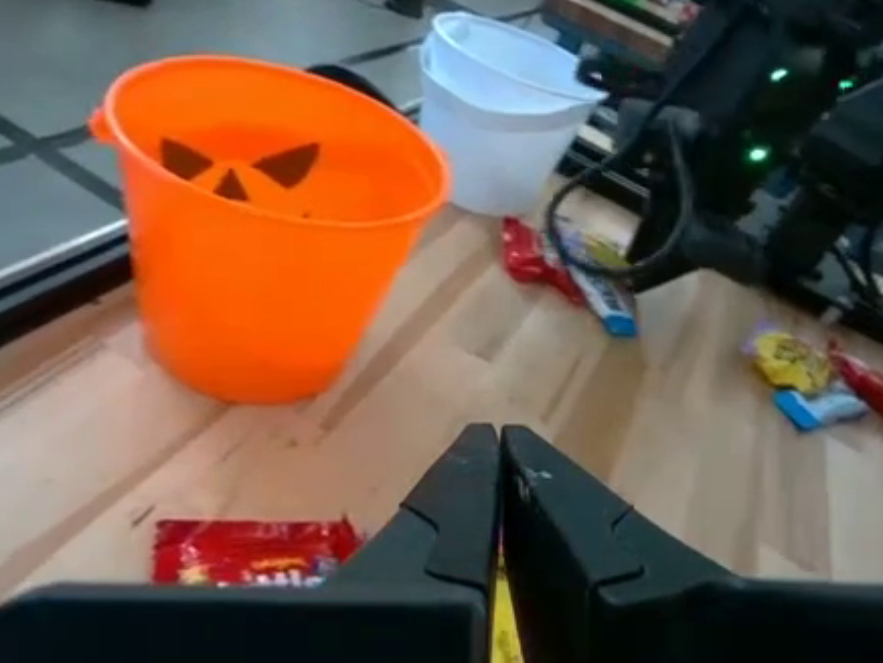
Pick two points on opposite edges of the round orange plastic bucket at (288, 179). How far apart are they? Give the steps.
Actual size ~ 16.2 cm
Edges: (151, 350), (318, 77)
Apparent size = sqrt((318 - 151)**2 + (350 - 77)**2) = 320 px
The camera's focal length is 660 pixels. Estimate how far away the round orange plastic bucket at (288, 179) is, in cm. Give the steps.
Distance from the camera = focal length * actual size / apparent size = 660 * 16.2 / 320 = 33.4 cm
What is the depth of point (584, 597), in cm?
6.3
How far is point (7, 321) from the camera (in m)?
0.29
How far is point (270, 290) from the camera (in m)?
0.26
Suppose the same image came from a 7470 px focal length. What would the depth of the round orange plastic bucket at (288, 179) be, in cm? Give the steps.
Distance from the camera = focal length * actual size / apparent size = 7470 * 16.2 / 320 = 378.2 cm
